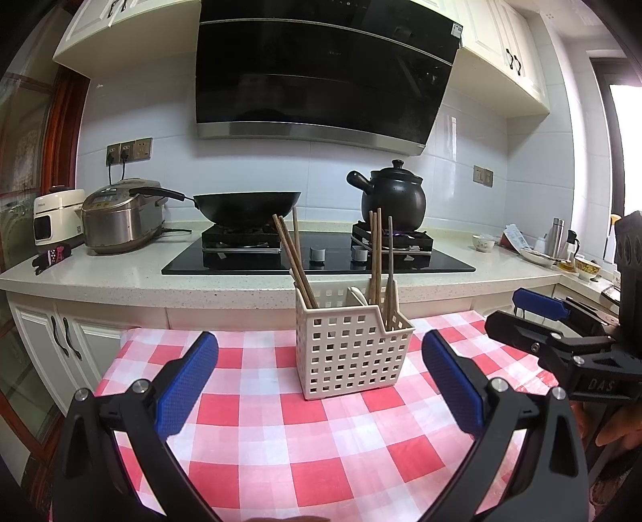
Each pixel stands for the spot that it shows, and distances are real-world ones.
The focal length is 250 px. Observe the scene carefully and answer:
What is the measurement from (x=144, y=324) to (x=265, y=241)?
14.31 inches

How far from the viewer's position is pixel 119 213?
0.52 m

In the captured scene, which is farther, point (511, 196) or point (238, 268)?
point (511, 196)

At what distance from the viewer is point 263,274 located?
19.13 inches

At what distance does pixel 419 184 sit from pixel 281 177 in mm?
525

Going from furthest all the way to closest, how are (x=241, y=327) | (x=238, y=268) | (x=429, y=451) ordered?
(x=238, y=268)
(x=241, y=327)
(x=429, y=451)

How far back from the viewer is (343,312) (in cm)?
26.3

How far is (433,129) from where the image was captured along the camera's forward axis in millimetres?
977

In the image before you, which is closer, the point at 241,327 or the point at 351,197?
the point at 241,327

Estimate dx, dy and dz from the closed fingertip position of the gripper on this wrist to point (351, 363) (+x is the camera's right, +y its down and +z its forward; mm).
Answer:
(39, 90, 162)

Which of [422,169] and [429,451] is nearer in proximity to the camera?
[429,451]

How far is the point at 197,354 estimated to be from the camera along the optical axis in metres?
0.09

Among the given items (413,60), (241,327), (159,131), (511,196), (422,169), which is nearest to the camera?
(241,327)

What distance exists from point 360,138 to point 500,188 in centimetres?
96.6

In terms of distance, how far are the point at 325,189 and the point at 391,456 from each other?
931 mm

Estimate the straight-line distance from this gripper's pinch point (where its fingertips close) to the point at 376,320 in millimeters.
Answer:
163

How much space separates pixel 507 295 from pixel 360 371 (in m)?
0.61

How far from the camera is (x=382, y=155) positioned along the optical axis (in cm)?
97.8

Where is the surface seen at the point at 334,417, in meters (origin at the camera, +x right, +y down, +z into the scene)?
(0.018, 0.195, 0.273)

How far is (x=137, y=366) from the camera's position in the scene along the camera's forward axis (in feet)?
0.99

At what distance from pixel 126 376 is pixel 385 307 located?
0.42 metres

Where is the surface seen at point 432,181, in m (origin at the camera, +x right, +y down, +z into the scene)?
(0.542, -0.400, 1.059)

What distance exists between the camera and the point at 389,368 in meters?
0.31

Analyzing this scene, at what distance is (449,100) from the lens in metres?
0.94

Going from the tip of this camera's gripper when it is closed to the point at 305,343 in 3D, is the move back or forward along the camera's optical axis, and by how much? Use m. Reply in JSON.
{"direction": "forward", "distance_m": 0.141}

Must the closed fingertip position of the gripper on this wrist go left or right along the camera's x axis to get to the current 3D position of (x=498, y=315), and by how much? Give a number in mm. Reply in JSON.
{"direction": "right", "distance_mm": 111}

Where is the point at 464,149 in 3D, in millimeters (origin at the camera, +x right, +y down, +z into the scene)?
(757, -598, 1036)
